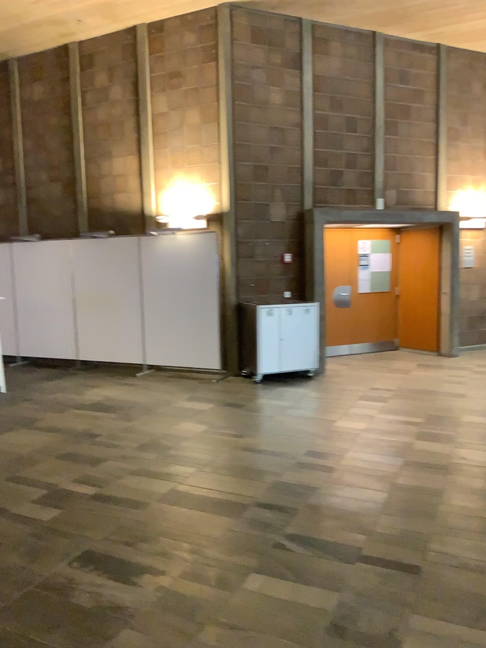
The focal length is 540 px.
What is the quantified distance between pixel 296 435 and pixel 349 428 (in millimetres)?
523

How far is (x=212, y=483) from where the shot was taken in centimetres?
372

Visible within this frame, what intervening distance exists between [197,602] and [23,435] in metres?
3.07

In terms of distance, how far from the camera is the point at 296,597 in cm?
244

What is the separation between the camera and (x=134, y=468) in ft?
13.2

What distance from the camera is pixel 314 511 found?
3.28 m

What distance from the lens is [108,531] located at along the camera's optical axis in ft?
10.1

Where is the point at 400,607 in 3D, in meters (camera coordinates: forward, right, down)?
(2.35, 0.68, 1.24)

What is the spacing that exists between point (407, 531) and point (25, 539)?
2.13m

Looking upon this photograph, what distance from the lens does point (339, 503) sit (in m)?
3.37

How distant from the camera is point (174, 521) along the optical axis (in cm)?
318

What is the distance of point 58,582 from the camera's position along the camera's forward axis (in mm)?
2604

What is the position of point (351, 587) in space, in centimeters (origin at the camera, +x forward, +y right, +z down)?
(250, 50, 123)

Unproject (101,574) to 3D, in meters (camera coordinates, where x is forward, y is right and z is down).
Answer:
(2.65, -0.70, 1.24)

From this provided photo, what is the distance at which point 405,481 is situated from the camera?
12.1 feet
